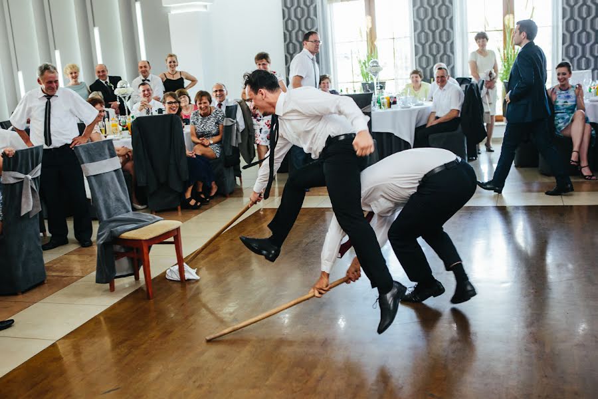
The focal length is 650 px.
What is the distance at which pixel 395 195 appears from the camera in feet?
10.1

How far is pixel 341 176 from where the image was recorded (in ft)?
9.91

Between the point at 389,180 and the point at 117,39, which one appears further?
the point at 117,39

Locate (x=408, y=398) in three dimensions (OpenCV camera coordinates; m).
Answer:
(0.43, 0.77, 2.54)

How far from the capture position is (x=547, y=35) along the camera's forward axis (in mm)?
9844

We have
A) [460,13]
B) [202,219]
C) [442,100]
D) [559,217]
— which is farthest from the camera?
[460,13]

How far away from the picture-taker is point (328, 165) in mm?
3104

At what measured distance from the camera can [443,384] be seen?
262cm

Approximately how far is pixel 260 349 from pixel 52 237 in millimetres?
3004

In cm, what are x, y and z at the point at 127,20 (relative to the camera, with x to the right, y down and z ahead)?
(-285, -297, 1080)

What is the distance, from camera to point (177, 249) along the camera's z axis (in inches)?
160

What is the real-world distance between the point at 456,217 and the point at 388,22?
6169 mm

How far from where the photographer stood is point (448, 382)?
2637 millimetres

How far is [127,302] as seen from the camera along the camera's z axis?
12.7 ft

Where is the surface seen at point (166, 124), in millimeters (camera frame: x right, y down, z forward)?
(-1274, -725, 6254)

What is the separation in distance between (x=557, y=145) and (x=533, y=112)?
3.94ft

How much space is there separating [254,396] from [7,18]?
32.6 ft

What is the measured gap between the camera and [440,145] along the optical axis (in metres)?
7.42

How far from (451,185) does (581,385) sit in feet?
3.29

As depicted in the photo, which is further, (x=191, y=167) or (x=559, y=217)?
(x=191, y=167)

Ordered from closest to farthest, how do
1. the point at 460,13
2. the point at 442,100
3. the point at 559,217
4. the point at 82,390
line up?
the point at 82,390 < the point at 559,217 < the point at 442,100 < the point at 460,13

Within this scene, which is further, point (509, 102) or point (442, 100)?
point (442, 100)

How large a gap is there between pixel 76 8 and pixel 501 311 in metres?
9.60
